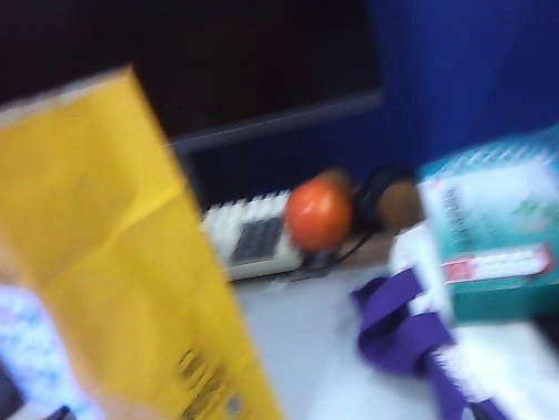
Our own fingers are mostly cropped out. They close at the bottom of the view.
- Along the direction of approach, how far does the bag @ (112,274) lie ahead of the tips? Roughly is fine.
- ~14 cm
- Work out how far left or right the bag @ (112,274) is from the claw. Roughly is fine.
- left 10 cm
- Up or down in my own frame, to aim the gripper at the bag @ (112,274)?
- down
